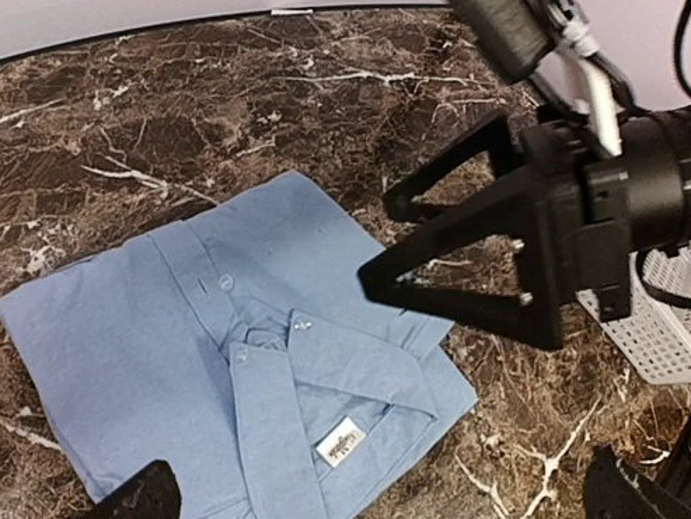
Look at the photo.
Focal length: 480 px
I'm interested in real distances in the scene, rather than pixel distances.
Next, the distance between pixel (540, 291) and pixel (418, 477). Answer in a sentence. Going straight from pixel (540, 291) to pixel (418, 477) covers 23.5 centimetres.
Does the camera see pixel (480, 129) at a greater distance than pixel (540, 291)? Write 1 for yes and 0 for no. 1
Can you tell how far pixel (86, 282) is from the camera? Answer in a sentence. The image puts pixel (86, 282) at a depth of 28.3 centimetres.
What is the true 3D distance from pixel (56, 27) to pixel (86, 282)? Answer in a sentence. Measured point to point, pixel (56, 27) and pixel (86, 282) are 33.4 centimetres apart.
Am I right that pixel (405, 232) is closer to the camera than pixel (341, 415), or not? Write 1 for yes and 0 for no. 0
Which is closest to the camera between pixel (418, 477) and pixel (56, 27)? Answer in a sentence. Looking at pixel (418, 477) and pixel (56, 27), what sits nearer the lens is pixel (418, 477).
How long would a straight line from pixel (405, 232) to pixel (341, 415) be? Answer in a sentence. The Euclidean distance from pixel (405, 232) to pixel (341, 415) measures 19.4 centimetres.
